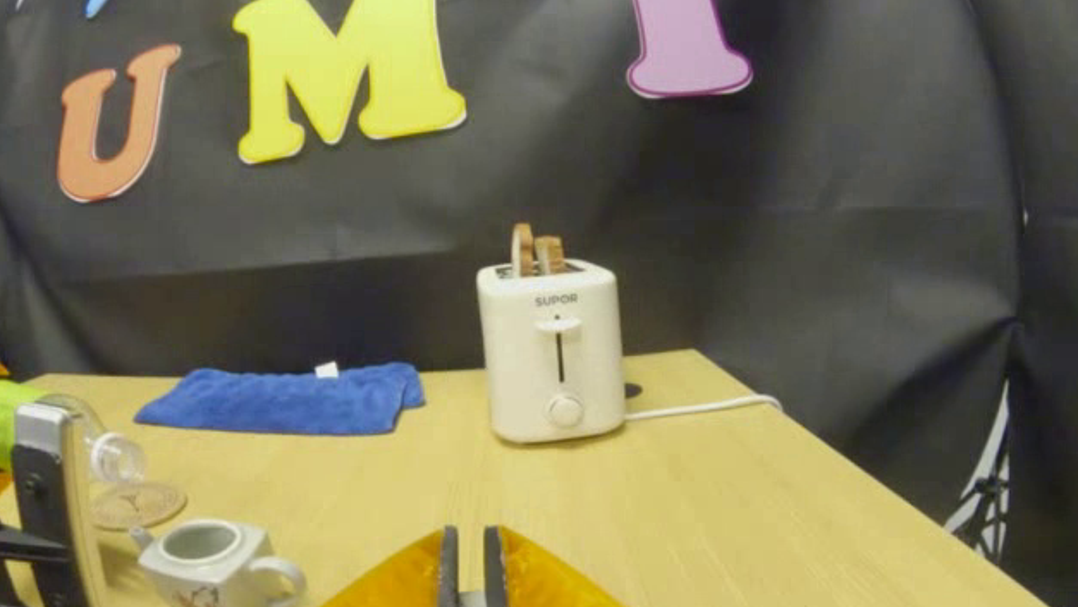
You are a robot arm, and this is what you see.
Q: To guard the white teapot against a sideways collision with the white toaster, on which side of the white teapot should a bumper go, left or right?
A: Right
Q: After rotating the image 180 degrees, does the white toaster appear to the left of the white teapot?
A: Yes
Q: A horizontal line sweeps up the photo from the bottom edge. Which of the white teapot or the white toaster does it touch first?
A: The white teapot
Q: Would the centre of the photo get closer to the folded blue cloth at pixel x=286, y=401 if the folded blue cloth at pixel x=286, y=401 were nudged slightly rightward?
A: Yes
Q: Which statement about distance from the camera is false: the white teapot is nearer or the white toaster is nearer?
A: The white toaster is nearer
